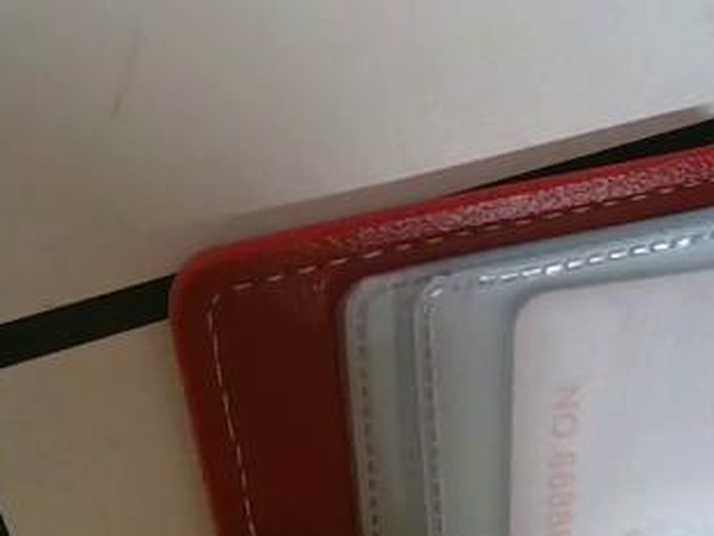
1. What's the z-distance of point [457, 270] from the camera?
8.4 centimeters.
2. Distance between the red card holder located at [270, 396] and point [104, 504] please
1.9 centimeters.
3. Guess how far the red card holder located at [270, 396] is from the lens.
8.4 centimeters.
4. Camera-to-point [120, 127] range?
7.4 centimeters.
